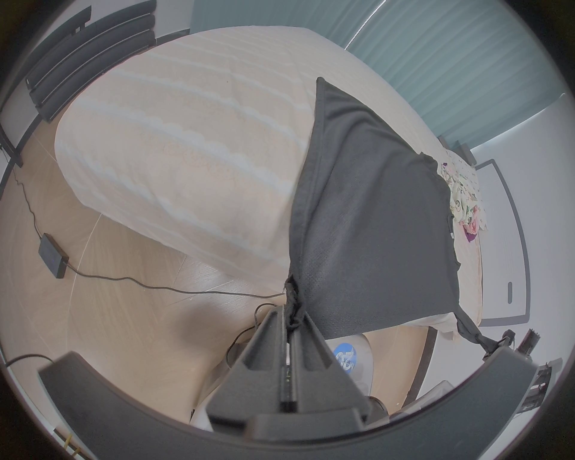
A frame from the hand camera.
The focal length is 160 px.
In this picture, how far from the camera is the point at column 270, row 279, in cm? Answer: 21 cm
Estimate the distance from the camera to the point at column 214, row 325. (Unit: cm) Answer: 44 cm
Estimate how far from the lens the point at column 164, row 330 is. (Unit: cm) Answer: 36 cm
Estimate, in the real 3D scene, the distance from the point at column 146, row 192 to the point at column 214, row 325. (Unit: cm) Answer: 49 cm
How much distance separates the camera from the point at column 149, row 273, in cm? Answer: 40 cm
How far would I have to move to get from the point at column 217, row 166 to the point at column 285, row 165 in a straight line, in cm? Answer: 7 cm
How far off is the point at column 285, row 165 from whoever took this picture, in cm? Answer: 16 cm
Let me know the depth of the point at column 146, row 192. (Unit: cm) Answer: 12 cm
